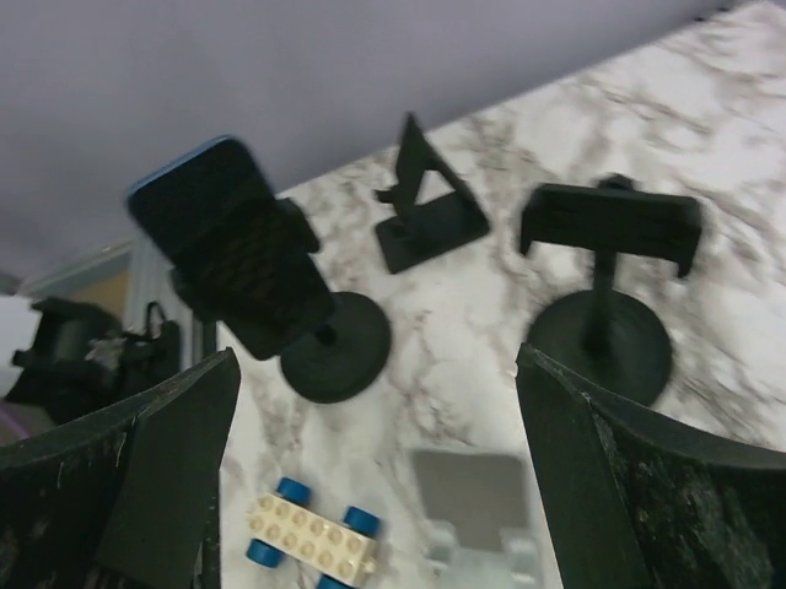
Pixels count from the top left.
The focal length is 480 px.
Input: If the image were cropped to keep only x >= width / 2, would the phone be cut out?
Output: yes
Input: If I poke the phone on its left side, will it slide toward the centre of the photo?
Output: yes
